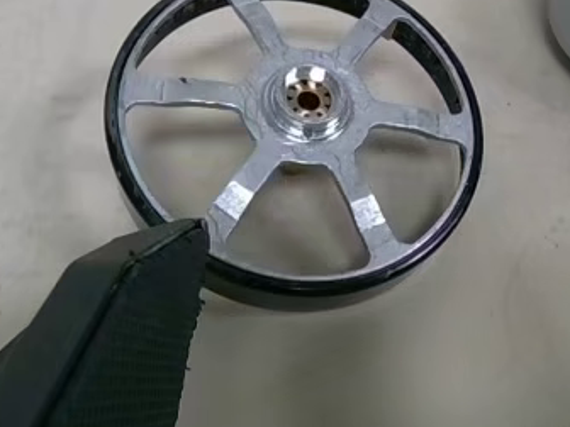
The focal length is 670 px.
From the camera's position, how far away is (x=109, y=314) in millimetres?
71

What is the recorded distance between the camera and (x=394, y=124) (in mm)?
145

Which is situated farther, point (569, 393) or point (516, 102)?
point (516, 102)

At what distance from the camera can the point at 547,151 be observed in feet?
0.542

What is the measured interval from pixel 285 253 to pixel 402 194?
32mm

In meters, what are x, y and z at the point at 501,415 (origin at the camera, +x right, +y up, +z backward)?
(0.041, -0.039, -0.123)

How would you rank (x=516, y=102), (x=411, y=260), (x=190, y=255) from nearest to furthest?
(x=190, y=255)
(x=411, y=260)
(x=516, y=102)

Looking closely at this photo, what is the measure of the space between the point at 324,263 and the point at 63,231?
5.9 centimetres

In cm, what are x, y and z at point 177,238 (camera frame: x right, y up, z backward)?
(-1.4, -0.3, -9.2)

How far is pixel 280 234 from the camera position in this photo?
15.0 cm

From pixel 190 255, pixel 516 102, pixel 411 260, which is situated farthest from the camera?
pixel 516 102

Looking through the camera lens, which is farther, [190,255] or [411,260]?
[411,260]

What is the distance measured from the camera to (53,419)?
6.1 centimetres

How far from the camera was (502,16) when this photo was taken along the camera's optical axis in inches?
7.84

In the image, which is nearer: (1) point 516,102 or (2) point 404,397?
(2) point 404,397

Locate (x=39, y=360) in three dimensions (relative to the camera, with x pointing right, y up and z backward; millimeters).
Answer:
(-23, -14, -66)

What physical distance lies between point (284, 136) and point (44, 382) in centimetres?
8.6

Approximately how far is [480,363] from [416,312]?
0.017 metres

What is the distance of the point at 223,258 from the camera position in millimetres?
127

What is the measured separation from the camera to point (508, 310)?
13.7 centimetres

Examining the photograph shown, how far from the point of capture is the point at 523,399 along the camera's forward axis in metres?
0.125

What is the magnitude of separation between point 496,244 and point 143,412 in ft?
0.310
